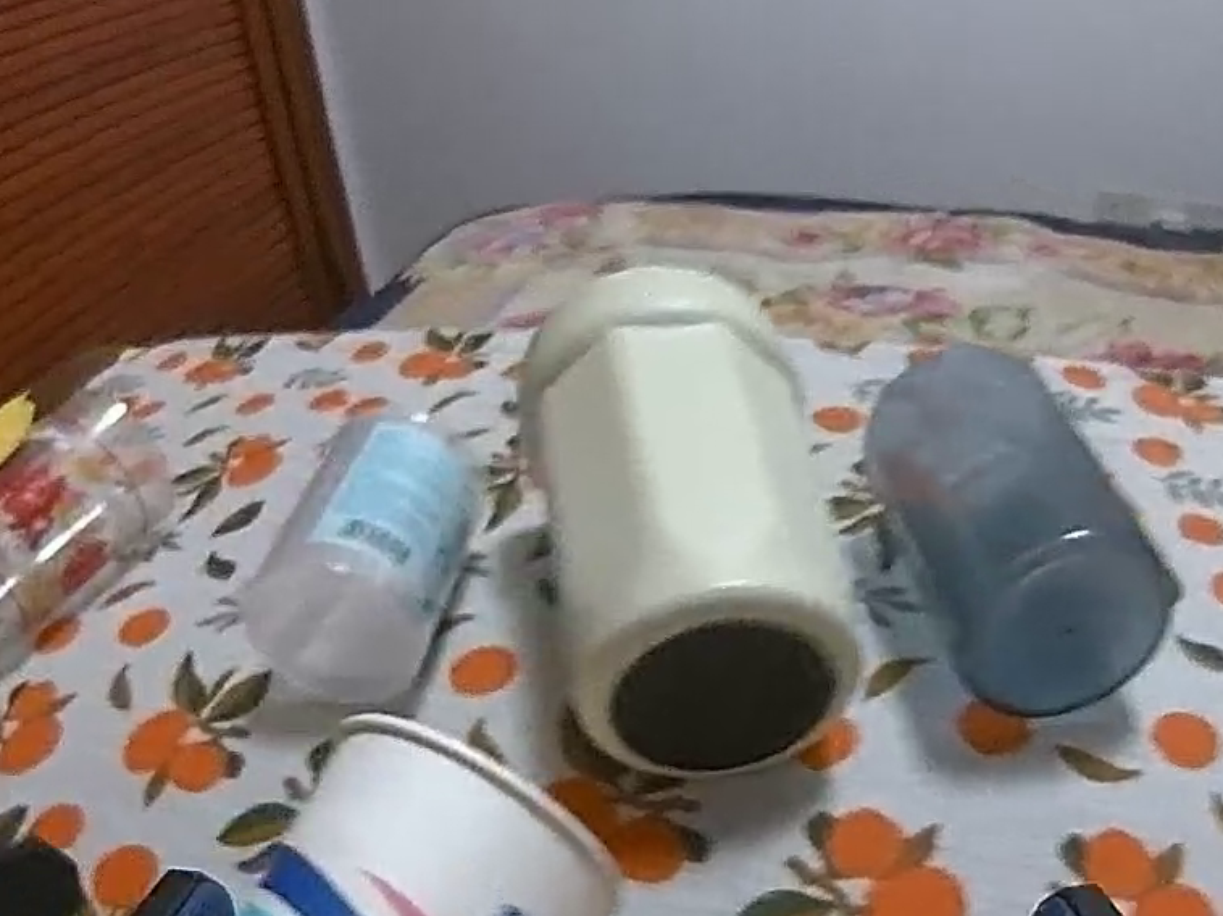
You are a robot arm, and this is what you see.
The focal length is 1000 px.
estimated width of the cream bottle (mm): 67
dist the cream bottle at (684, 534) to the blue-grey tumbler at (1015, 542) (mm): 82
the blue-grey tumbler camera range (mm): 229
the frosted plastic cup compared to the cream bottle, nearer: cream bottle
